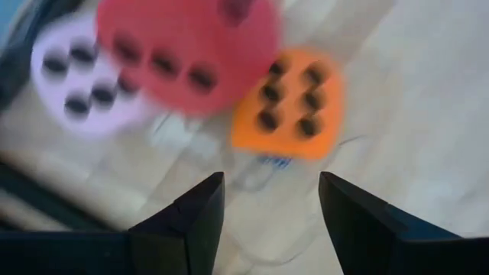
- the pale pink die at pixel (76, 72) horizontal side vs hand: left
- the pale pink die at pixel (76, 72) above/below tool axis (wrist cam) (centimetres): up: 4.1
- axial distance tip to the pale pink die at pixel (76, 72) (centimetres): 8.8
